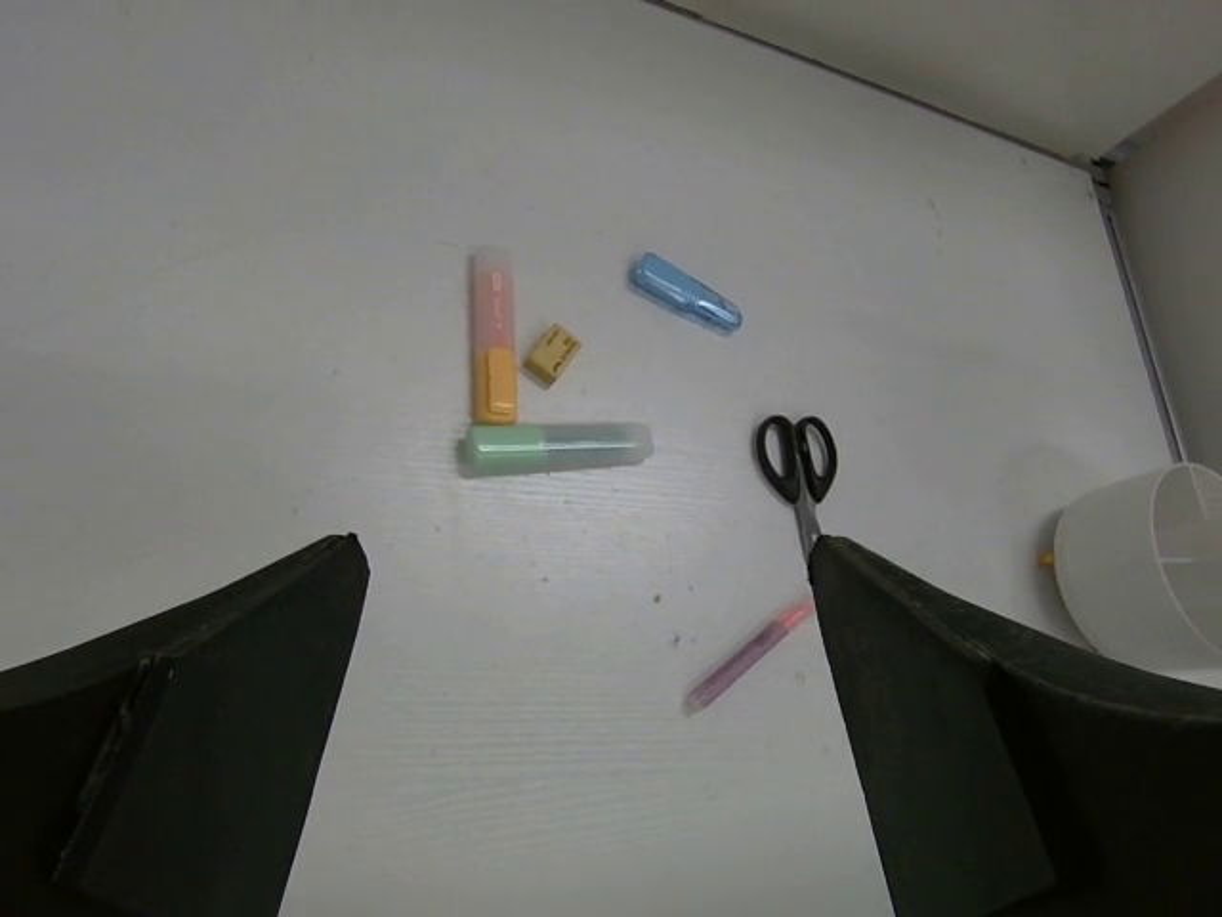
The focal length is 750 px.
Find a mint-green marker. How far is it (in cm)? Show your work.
Position in the image: (527, 447)
Endpoints: (556, 425), (558, 471)
Span in the image = sqrt((558 - 556)^2 + (471 - 425)^2) = 46 px
Actual span: about 2.7 cm
Distance = focal length * actual span / span in the image = 750 * 2.7 / 46 = 44.0 cm
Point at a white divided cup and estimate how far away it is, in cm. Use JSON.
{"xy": [1138, 543], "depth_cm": 51.6}
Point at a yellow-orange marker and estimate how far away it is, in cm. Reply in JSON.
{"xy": [493, 354], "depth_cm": 43.4}
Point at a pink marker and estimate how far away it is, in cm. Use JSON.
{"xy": [757, 648], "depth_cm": 45.6}
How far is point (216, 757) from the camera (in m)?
0.096
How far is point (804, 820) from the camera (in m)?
0.438
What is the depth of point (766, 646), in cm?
45.9
